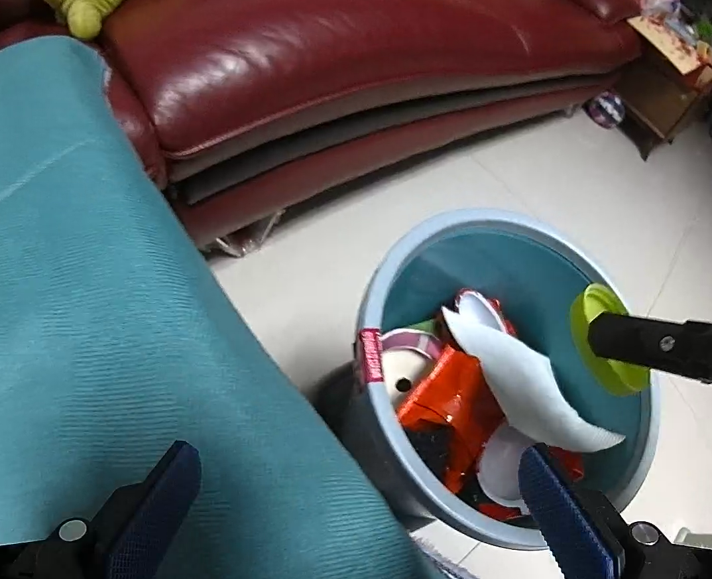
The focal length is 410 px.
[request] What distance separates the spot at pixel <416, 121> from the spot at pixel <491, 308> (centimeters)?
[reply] My estimate is 47.7 centimeters.
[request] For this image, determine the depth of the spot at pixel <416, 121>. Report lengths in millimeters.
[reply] Looks like 698 millimeters.
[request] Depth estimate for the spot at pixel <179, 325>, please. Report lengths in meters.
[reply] That's 0.136 meters.
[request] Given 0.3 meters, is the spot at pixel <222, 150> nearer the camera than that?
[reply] no
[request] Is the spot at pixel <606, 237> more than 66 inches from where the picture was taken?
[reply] no
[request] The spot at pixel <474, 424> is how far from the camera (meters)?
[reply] The spot at pixel <474, 424> sits about 0.234 meters away.
